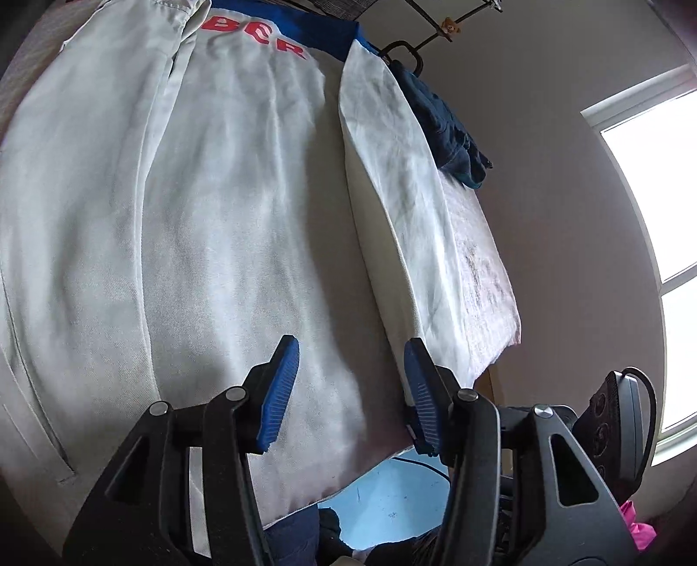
Compare the spot at pixel (449,181) with the spot at pixel (406,48): which one is closer to the camera? Answer: spot at pixel (449,181)
Order the spot at pixel (166,188) and the spot at pixel (433,57) by distance to the camera: which is closest? Answer: spot at pixel (166,188)
How far away from the viewer does the spot at pixel (145,170) sit? Give it in centimeters. Digits only. Answer: 11.6
The spot at pixel (263,410) or the spot at pixel (337,487): which one is farther away from the camera? Answer: spot at pixel (337,487)
